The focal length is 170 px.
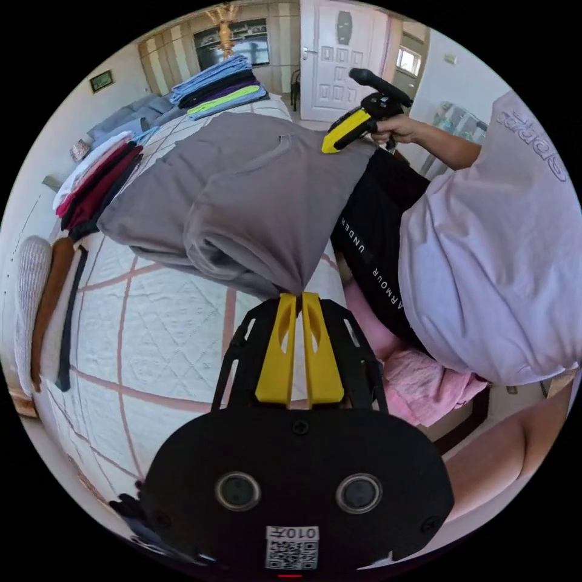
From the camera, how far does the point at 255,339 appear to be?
0.281ft

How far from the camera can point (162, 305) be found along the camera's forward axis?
0.614ft

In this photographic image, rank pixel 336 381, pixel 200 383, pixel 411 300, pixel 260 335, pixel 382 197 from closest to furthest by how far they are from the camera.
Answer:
pixel 336 381 → pixel 260 335 → pixel 200 383 → pixel 411 300 → pixel 382 197

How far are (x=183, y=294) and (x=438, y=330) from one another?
35.5 centimetres

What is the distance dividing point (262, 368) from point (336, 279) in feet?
0.695

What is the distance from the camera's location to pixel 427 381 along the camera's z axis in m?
0.260

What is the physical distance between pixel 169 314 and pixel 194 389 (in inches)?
3.83

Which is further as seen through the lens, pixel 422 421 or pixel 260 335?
pixel 422 421

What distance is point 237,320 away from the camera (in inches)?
7.28

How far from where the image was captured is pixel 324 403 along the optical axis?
0.060 metres

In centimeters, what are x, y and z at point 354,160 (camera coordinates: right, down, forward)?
(14.2, -31.2, 29.9)

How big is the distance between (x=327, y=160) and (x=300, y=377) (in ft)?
1.297

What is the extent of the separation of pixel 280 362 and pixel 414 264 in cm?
24.1

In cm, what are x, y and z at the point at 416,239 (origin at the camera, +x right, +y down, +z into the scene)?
(18.7, -8.8, 20.9)

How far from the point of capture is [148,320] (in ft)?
0.597

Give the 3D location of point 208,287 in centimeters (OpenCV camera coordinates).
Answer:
(-10.3, -1.1, 19.5)

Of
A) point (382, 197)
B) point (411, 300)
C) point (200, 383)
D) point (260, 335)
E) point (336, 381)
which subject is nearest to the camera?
point (336, 381)

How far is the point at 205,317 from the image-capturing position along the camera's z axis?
0.182 metres

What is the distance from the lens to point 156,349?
170mm

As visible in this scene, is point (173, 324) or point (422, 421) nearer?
point (173, 324)

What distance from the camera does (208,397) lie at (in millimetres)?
154

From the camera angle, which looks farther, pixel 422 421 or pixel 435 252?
pixel 422 421

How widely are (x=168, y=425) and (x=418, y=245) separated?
41.8 cm
